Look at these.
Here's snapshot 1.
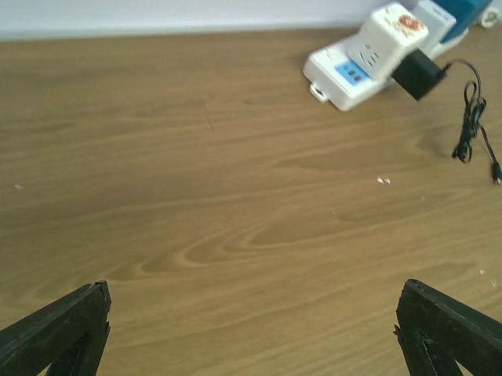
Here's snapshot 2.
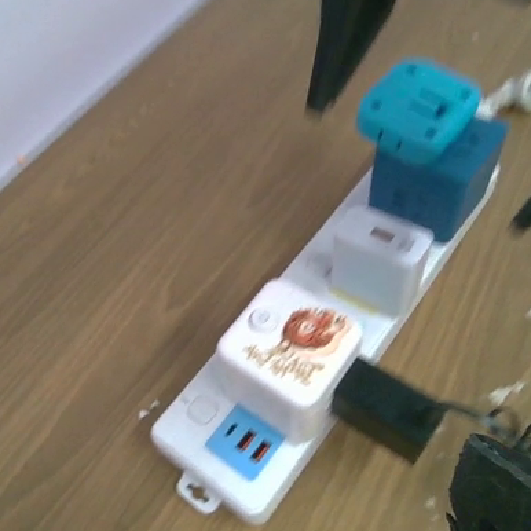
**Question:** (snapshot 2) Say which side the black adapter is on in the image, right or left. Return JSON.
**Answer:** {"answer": "right"}

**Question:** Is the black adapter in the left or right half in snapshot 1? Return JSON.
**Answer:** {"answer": "right"}

